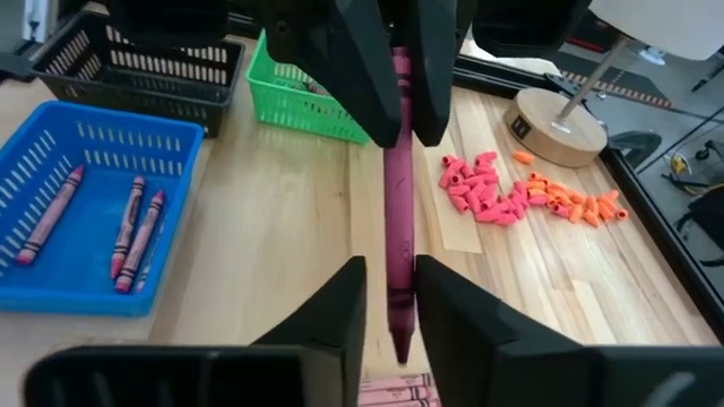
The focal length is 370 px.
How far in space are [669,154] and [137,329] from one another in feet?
10.483

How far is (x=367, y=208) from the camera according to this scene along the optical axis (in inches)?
14.19

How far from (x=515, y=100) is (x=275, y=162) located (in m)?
0.362

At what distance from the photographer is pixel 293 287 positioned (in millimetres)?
289

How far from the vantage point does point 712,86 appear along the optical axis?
3.431 meters

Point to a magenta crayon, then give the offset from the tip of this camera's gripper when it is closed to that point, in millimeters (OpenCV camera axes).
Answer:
[396, 236], offset (-1, -10, -9)

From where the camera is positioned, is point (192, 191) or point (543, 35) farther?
point (192, 191)

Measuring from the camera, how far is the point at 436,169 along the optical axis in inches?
16.83

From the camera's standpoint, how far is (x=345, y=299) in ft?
0.248

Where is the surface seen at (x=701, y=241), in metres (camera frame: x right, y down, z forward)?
(1.729, 0.180, 1.840)

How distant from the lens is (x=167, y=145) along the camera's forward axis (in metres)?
0.298

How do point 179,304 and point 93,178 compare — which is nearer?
point 179,304

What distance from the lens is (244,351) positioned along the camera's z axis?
0.035 m

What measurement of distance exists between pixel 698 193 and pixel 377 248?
2.761 meters

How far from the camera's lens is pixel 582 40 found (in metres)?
3.284

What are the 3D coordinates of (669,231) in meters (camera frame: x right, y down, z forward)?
(0.374, 0.031, 0.440)

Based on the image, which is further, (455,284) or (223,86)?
(223,86)
